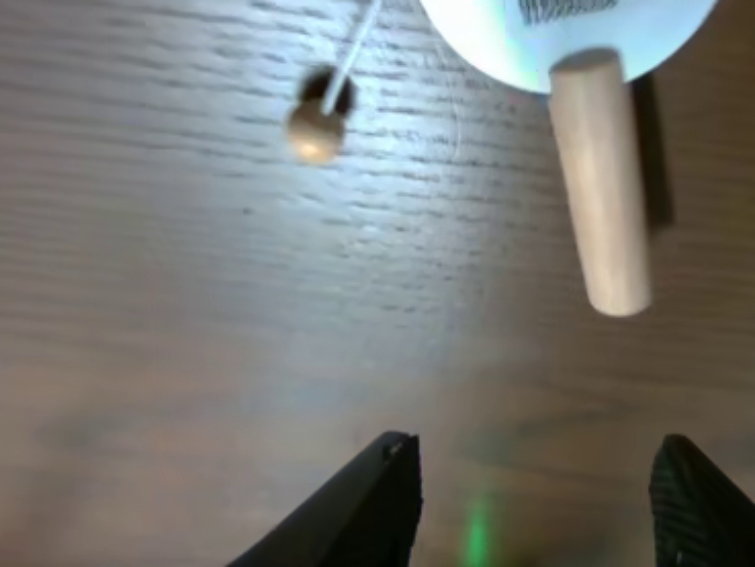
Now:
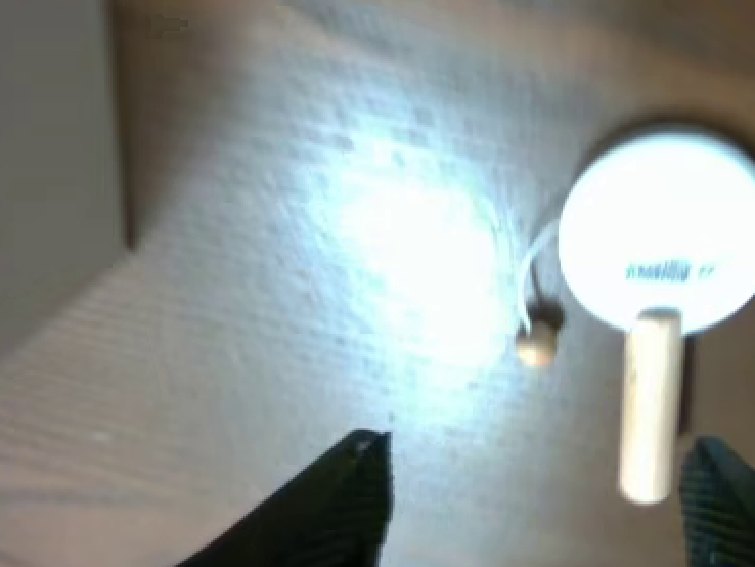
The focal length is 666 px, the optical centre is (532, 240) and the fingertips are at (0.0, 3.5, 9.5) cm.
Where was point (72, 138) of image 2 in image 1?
out of view
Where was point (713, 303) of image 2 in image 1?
[662, 30]
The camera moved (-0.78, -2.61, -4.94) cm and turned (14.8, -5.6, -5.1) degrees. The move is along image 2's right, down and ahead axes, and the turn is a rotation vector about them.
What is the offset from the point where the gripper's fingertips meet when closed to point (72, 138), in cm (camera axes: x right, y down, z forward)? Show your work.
Match in image 1: out of view, so can't triangulate
Estimated depth ≈ 15.1 cm
Right of the camera = (x − centre x) × depth ÷ focal length = (72 − 532) × 15.1 ÷ 666 = -10.4 cm
Down from the camera = (y − centre y) × depth ÷ focal length = (138 − 240) × 15.1 ÷ 666 = -2.3 cm
From the fingertips = (right, down, depth) − fingertips = (-10.4, -2.3, 15.1) − (0.0, 3.5, 9.5) = (-10.4, -5.8, 5.6) cm
If I closed now, would that point be between the fingertips? no
